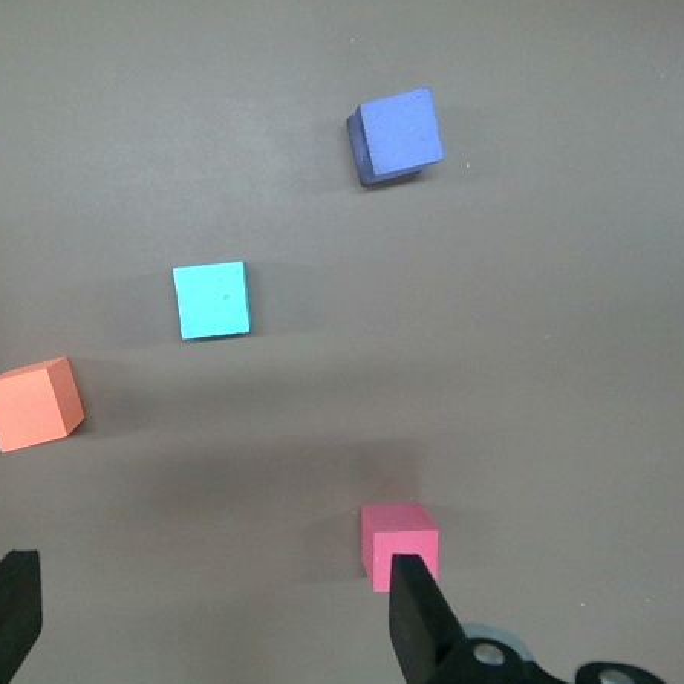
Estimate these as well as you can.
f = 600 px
If you edit the photo so the orange block at (x=34, y=406) and the free block at (x=392, y=528) trade places, would the orange block at (x=34, y=406) then be on the right or left of the free block at (x=392, y=528)?
right
Sweeping a ruler's edge bottom-to-top across the picture, which object does it meet first, the free block at (x=392, y=528) or the orange block at (x=34, y=406)?
the free block
If a vertical line swept across the image from left to right, which would it hit last: the orange block at (x=34, y=406) or the free block at (x=392, y=528)?
the free block
Reading the image line by line, starting at the top like a page of text, which of the orange block at (x=34, y=406) or the free block at (x=392, y=528) comes earlier?
the orange block
